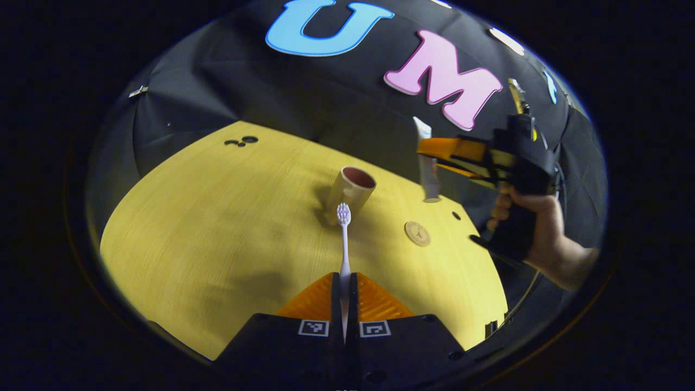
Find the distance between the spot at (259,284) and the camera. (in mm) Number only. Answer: 194
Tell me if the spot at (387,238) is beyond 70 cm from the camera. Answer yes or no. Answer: No
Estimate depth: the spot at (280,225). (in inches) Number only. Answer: 11.5
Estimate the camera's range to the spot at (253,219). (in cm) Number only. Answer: 27.4
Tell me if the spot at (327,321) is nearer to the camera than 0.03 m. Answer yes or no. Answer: No
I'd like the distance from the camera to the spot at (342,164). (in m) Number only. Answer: 0.570
